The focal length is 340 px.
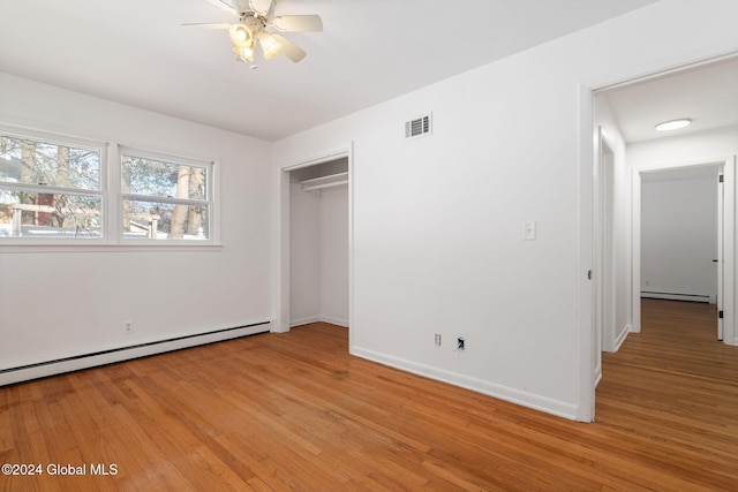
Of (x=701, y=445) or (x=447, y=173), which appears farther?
(x=447, y=173)

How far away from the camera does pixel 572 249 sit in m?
2.37

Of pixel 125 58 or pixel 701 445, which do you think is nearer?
pixel 701 445

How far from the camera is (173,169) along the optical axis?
4035 millimetres

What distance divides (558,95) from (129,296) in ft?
14.5

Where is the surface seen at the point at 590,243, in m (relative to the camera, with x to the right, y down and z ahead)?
(1.54, -0.02, 2.33)

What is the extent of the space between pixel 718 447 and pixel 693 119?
351cm

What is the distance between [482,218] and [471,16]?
1.43 metres

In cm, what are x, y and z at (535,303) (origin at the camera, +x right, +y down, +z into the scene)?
(125, 43, 253)

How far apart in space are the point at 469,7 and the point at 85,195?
12.6 ft

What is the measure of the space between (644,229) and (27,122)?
34.5 ft

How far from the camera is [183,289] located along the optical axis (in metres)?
4.00

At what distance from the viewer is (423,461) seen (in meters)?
1.89

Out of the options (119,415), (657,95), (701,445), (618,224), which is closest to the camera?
(701,445)

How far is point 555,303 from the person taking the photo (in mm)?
2439

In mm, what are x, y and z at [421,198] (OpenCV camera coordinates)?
(499, -449, 3189)

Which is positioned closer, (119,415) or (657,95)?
(119,415)

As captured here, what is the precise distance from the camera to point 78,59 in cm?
266

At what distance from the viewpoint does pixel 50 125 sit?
123 inches

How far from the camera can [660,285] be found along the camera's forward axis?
751 centimetres

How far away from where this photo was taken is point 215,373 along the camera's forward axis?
10.5ft

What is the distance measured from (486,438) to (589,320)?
42.4 inches

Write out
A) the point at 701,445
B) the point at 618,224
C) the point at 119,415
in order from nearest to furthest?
the point at 701,445, the point at 119,415, the point at 618,224
